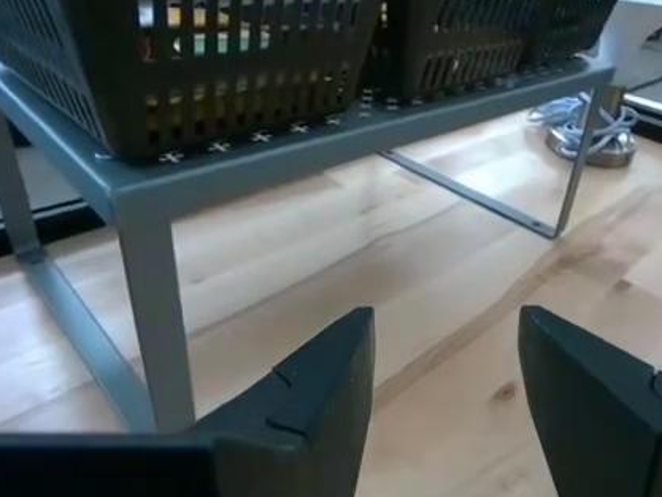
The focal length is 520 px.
How far ahead, along the approach direction, is the stand @ (x=146, y=288) from the gripper fingers?
=> It's 45 millimeters.
